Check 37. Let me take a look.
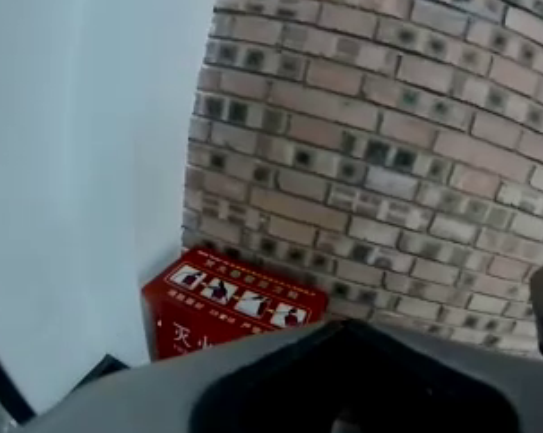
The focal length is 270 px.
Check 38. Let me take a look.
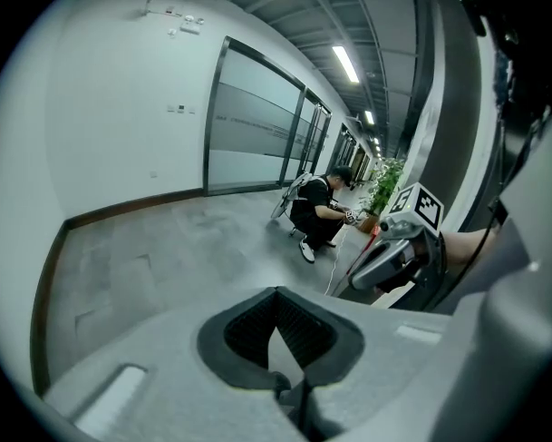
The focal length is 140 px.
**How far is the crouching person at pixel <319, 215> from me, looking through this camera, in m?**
~1.294 meters

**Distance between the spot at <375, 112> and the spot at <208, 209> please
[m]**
~5.666 meters

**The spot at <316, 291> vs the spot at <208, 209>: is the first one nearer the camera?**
Yes

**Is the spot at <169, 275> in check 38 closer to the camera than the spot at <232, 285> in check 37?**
No

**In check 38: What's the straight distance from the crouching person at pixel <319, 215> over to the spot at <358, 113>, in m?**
~5.546 meters

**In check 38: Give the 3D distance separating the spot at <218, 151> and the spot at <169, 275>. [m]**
~1.994 meters

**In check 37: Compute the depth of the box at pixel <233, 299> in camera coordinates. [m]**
~0.583 meters

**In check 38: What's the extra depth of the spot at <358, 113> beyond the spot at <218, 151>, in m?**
~1.897 meters

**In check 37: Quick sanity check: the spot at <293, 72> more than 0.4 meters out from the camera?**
Yes

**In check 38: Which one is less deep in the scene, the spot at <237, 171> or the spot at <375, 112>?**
The spot at <237, 171>

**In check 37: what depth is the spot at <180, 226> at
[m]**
~0.750 meters

